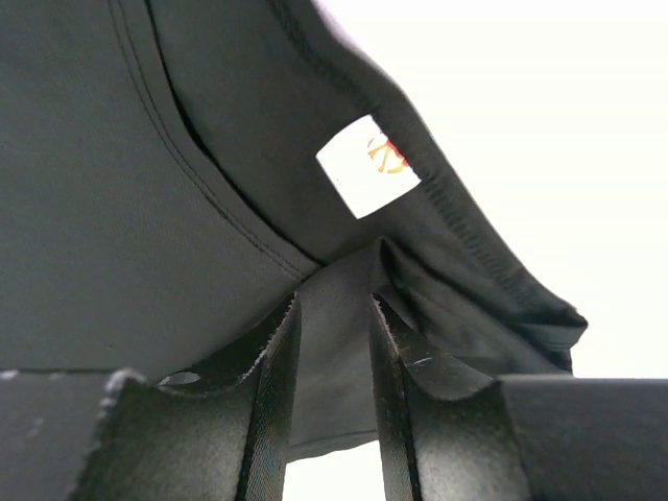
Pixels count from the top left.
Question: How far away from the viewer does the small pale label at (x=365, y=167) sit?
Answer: 0.137 meters

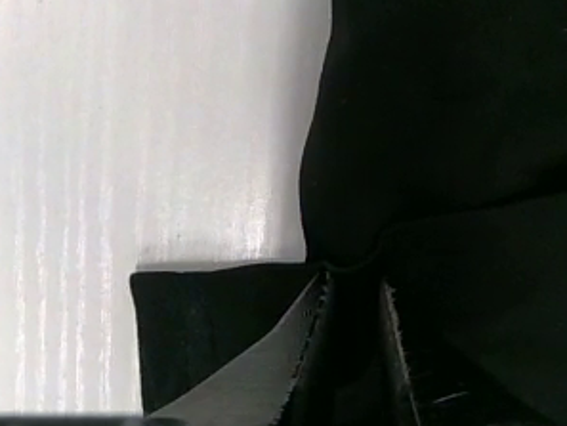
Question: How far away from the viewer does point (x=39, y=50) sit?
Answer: 0.155 meters

